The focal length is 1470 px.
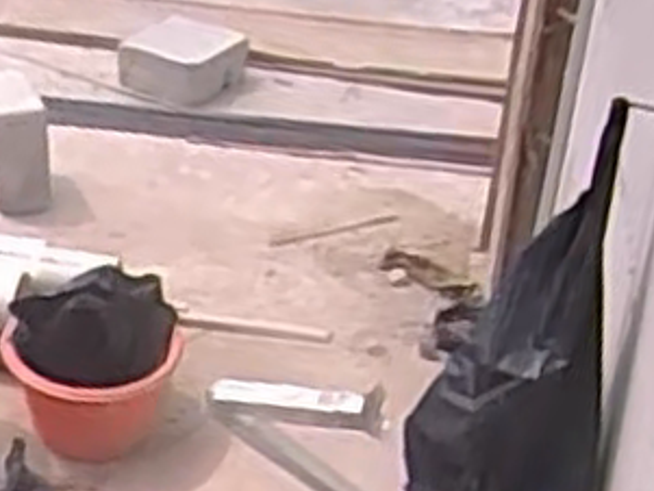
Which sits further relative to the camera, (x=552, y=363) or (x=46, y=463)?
(x=46, y=463)

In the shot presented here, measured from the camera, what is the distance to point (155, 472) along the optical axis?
2162mm

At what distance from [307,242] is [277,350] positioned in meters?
0.37

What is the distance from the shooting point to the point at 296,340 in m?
2.57

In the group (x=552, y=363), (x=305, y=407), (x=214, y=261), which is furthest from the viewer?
(x=214, y=261)

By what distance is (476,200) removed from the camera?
2.93 meters

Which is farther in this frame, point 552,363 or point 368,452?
point 368,452

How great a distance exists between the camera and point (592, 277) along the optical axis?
1.24m

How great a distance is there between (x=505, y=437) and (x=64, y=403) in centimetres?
96.5

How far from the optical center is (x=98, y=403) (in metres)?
2.09

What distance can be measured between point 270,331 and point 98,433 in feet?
1.71

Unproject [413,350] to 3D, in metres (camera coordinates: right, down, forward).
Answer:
(0.144, 0.176, 2.473)

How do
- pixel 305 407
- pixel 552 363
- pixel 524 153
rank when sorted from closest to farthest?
pixel 552 363
pixel 305 407
pixel 524 153

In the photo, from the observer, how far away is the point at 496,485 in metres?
1.35

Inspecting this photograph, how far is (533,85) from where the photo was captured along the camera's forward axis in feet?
7.83

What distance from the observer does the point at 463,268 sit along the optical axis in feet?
8.85

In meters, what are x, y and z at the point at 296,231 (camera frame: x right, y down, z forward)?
(-0.061, -0.028, 2.940)

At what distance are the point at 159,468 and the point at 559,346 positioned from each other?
1017mm

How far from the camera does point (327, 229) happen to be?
114.89 inches

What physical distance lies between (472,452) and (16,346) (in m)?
1.07

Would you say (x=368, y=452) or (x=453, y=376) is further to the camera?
(x=368, y=452)

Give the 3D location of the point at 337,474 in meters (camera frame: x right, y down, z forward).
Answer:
(0.013, 0.289, 1.863)

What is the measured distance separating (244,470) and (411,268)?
754 mm
